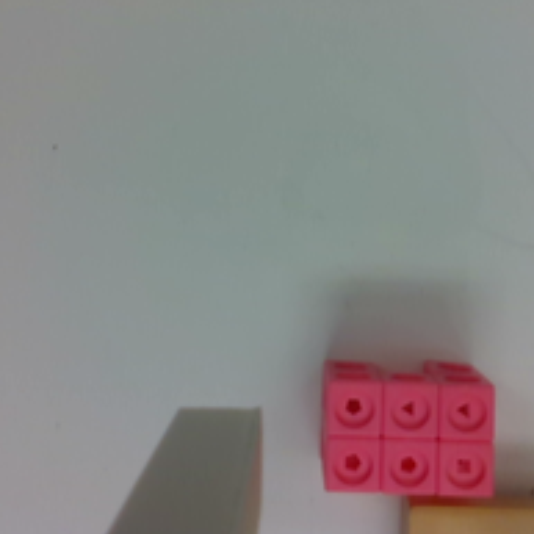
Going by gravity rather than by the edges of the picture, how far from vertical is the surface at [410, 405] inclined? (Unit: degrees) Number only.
89
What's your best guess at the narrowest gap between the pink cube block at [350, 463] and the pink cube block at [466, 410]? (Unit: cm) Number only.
2.0
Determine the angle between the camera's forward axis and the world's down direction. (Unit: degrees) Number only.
5
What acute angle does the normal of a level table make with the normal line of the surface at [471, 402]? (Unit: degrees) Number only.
10
